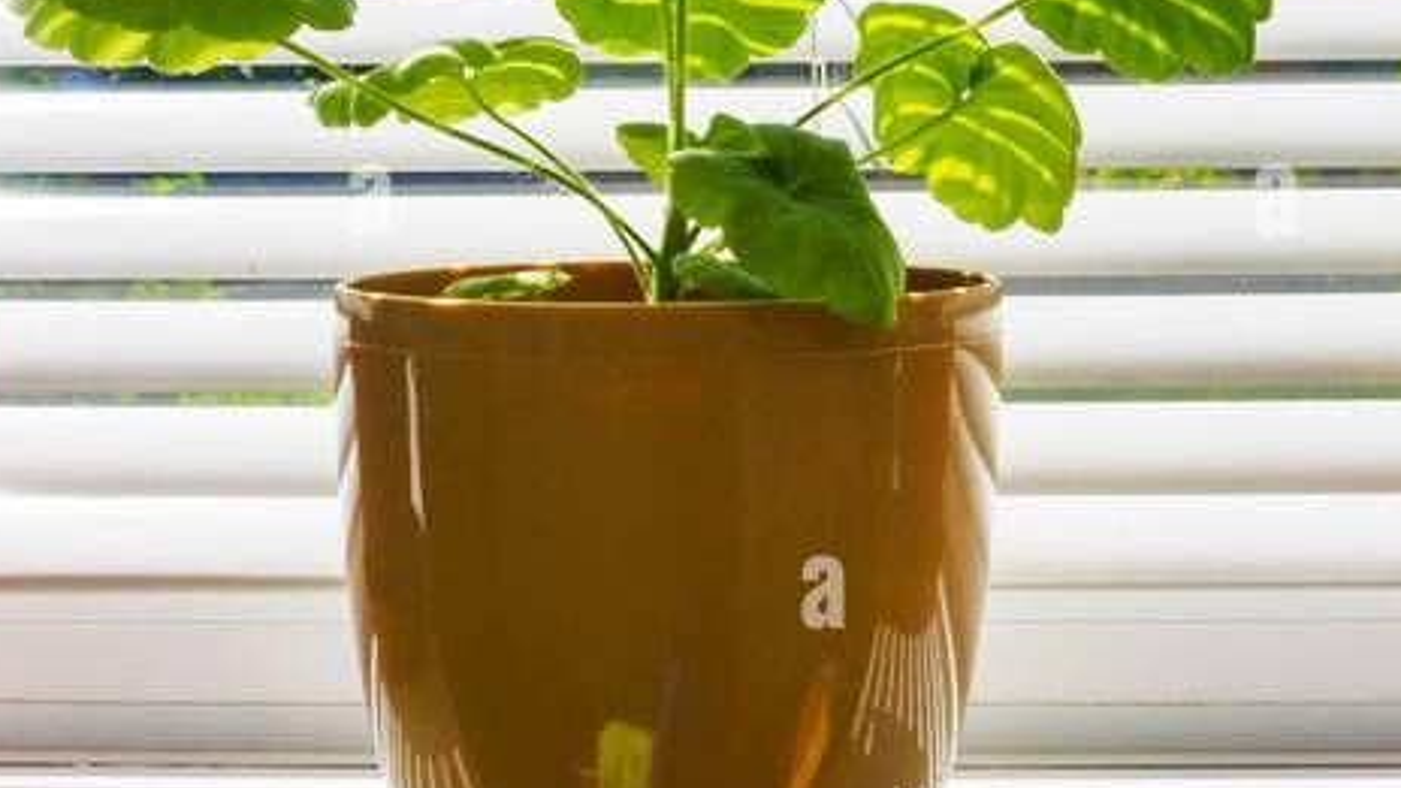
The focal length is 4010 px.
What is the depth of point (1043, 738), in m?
0.838
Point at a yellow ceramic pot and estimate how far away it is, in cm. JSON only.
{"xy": [668, 587], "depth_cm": 69.3}
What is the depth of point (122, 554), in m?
0.829
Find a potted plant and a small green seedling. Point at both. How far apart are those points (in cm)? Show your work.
Potted plant: at (695, 375), depth ≈ 69.2 cm
Small green seedling: at (720, 19), depth ≈ 75.1 cm
Offset across the image ≈ 6.1 cm
Depth offset = 75.1 − 69.2 = 5.9 cm
Straight-line distance = √(offset across the image² + depth offset²) = √(6.1² + 5.9²) = 8.5 cm
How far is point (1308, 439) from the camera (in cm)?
82.9
